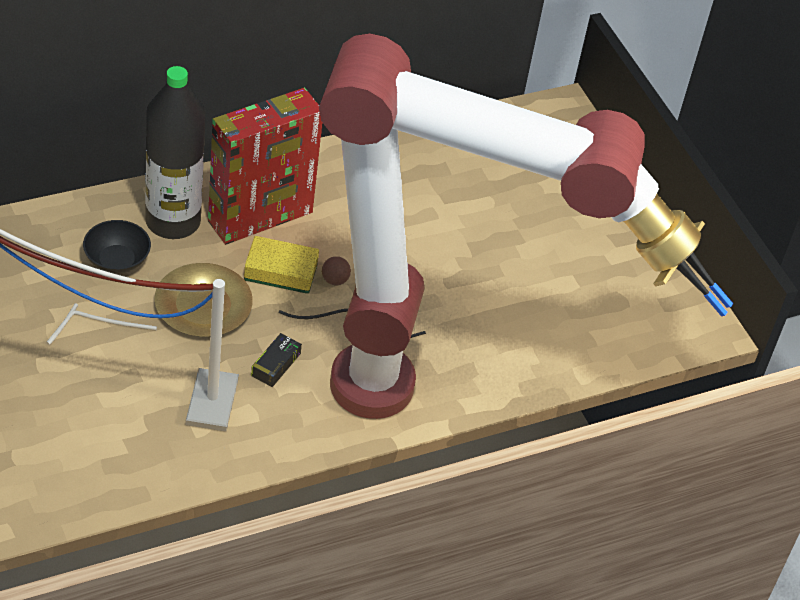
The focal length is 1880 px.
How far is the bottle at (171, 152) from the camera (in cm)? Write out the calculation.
Actual span: about 8.6 cm
Edges: (146, 152), (203, 152)
Span in pixels = 203 - 146 = 57 px
Distance = focal length * actual span / span in pixels = 1880 * 8.6 / 57 = 283.6 cm
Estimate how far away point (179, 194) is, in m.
2.894
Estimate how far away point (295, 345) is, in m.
2.820
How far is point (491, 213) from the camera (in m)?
3.083
